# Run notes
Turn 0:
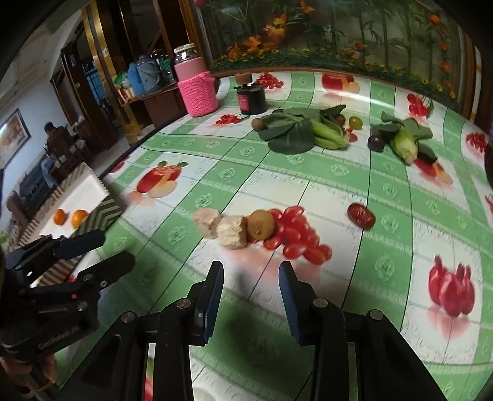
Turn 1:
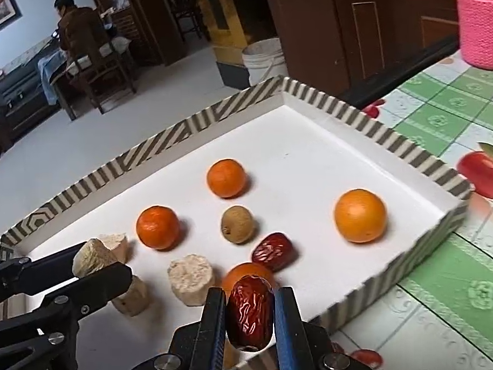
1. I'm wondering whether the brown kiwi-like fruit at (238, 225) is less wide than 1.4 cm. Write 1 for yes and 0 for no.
0
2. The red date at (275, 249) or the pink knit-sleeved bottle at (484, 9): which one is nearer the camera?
That would be the red date.
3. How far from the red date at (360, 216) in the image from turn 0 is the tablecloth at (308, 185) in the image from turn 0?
Estimated: 7.0 cm.
